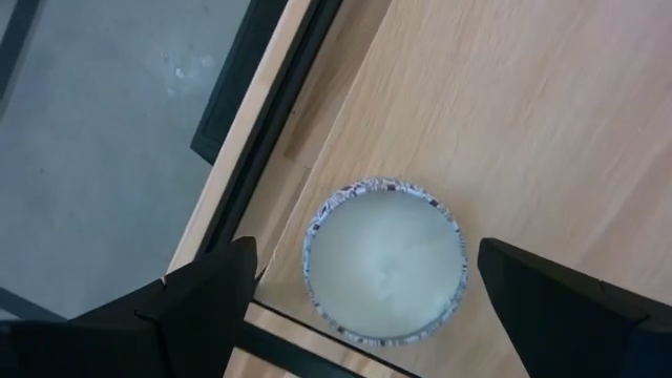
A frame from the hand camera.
(1) Relative to the gripper's current aim, how far over and up or down is the patterned tin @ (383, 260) in mm? Use a full sentence.
Solution: In its own frame, the gripper should go toward the patterned tin by 7 mm right and 16 mm down.
(2) Would a 40 mm advance of the TCP along its approach vector fall short of the patterned tin? Return a boolean.
Solution: False
